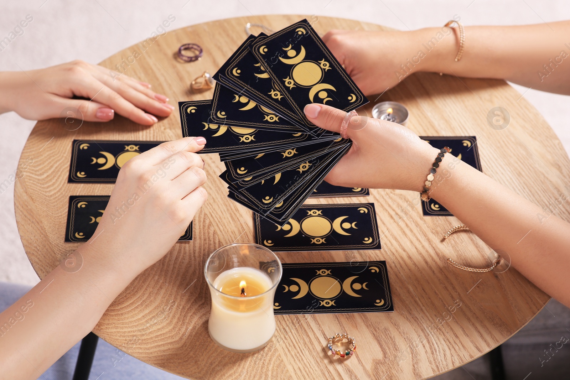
<question>If you measured straight from the fan of tarot cards at (274, 118) to the glass candle holder at (243, 296) with a ruler, what would you get?
A) 12.1 inches
B) 7.5 inches</question>
<answer>B)</answer>
<question>From the camera's point of view, which is nearer: the fan of tarot cards or the white wax at (242, 321)?
A) the white wax
B) the fan of tarot cards</question>
<answer>A)</answer>
<question>Give me the range from the camera to the glass candle holder.
A) 12.5 inches
B) 22.6 inches
C) 40.6 inches</question>
<answer>B)</answer>
<question>How far does the spot at (345, 208) lie from the point of view of this shot?
A) 15.5 inches
B) 28.0 inches</question>
<answer>B)</answer>
<question>Is the spot at (153, 69) more remote from the camera than the spot at (364, 253)?
A) No
B) Yes</question>
<answer>B)</answer>
<question>Does the gold bracelet at (465, 267) fall at a range of less than 40 inches from the camera?
A) No
B) Yes</question>
<answer>B)</answer>
<question>Please tell me the depth of the spot at (267, 85) as seen from the camera.
A) 91.6 inches
B) 50.2 inches
C) 27.6 inches</question>
<answer>C)</answer>
